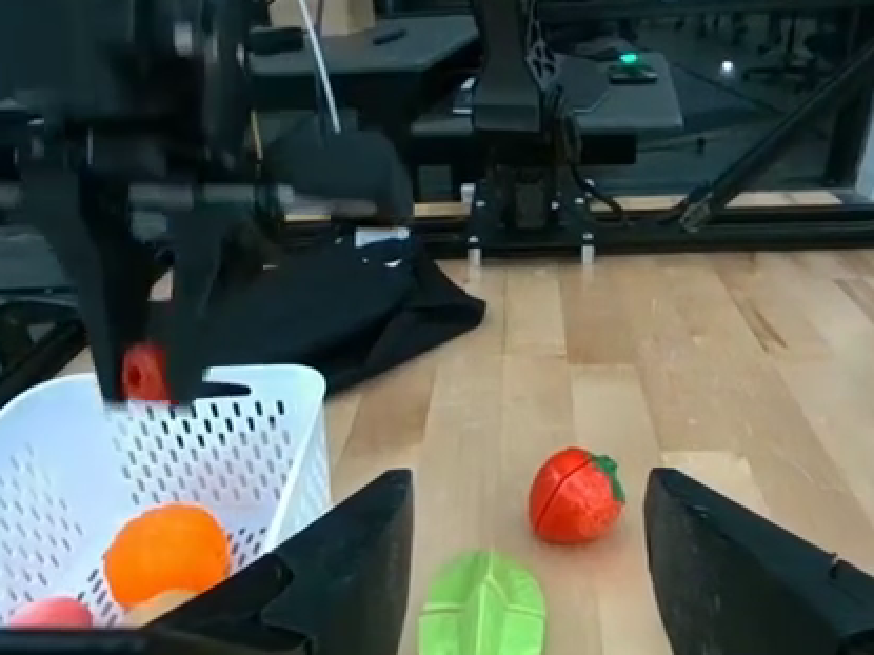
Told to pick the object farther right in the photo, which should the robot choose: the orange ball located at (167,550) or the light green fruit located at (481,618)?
The light green fruit

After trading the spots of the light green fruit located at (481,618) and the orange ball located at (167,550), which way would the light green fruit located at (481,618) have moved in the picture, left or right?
Left

